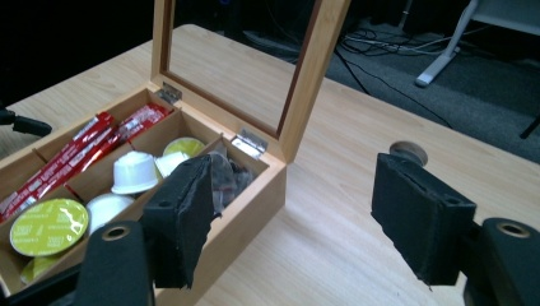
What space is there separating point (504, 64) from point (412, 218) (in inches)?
83.40

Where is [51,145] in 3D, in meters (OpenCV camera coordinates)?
(-0.235, -0.007, 0.296)

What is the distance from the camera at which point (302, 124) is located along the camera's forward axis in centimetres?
25.4

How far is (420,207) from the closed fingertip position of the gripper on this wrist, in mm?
51

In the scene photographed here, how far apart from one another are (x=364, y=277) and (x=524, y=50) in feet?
6.688

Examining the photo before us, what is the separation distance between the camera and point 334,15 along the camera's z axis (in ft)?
0.691

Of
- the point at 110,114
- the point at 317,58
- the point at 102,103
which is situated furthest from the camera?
the point at 102,103

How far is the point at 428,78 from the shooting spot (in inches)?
59.07

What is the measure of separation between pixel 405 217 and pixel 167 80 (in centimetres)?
33.2

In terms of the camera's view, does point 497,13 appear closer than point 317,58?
No

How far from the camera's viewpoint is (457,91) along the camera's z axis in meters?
1.474

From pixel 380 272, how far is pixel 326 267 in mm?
53

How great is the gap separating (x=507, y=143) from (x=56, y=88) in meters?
1.615

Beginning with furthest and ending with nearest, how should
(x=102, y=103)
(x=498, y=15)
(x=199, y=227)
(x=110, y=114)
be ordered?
(x=498, y=15)
(x=102, y=103)
(x=110, y=114)
(x=199, y=227)

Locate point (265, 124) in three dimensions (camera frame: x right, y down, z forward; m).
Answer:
(-0.004, -0.029, 0.285)

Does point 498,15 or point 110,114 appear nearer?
point 110,114

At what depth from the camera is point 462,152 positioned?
37.3 centimetres

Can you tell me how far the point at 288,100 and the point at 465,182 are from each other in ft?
0.843

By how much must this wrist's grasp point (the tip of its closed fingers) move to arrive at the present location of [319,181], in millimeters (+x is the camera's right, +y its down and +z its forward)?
(53, 29, 233)

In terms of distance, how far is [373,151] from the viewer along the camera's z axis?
37.6cm

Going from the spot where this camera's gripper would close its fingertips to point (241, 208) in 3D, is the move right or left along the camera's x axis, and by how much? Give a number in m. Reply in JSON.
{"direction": "left", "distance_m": 0.033}

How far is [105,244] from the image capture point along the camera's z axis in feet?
0.197

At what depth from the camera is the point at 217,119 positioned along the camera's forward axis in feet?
1.012

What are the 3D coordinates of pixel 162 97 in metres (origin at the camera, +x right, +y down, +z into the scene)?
(-0.133, -0.069, 0.344)

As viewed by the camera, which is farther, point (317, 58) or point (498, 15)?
point (498, 15)

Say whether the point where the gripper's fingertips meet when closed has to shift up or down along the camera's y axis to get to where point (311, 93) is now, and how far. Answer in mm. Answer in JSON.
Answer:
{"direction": "up", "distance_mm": 58}

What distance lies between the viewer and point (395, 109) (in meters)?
0.433
